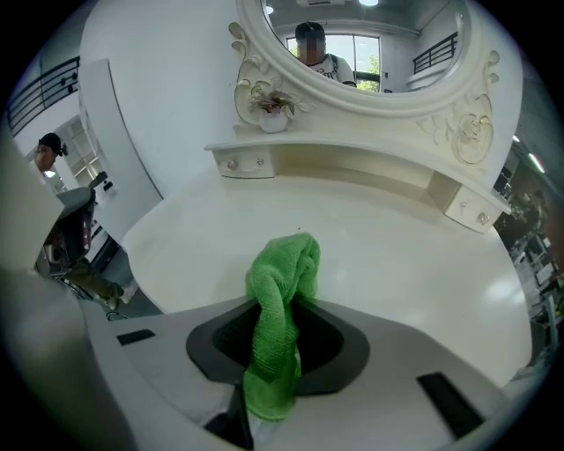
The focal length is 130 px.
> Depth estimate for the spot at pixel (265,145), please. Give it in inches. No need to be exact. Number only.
10
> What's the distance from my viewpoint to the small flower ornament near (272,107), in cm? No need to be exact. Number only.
21
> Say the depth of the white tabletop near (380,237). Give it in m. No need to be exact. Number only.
0.15
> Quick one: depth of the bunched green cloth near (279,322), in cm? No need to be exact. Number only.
6
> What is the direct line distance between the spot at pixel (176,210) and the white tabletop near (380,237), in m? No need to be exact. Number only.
0.38
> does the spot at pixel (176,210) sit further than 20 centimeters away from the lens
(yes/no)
Yes
